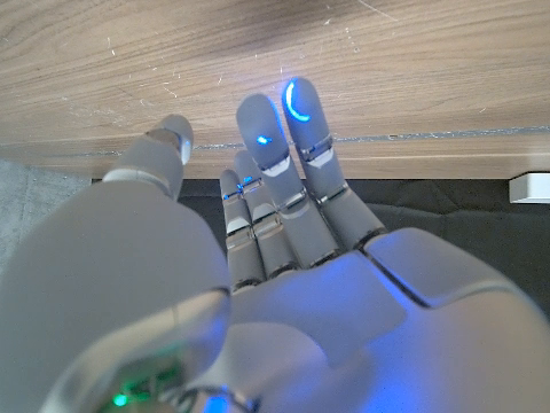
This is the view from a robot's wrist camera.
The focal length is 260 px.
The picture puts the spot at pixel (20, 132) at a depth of 49.9 cm.
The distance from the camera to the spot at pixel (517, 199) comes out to 50.0 cm.
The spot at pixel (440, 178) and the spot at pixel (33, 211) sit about 119.6 cm from each other.
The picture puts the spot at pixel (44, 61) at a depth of 26.1 cm.
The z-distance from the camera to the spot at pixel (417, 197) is 58.3 cm.
